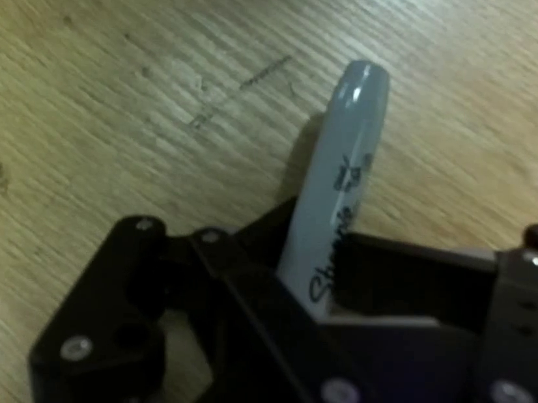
Depth to the marker at (345, 148), please.

Looks like 0.138m.

The marker at (345, 148) width?

I'd put it at 0.017m.

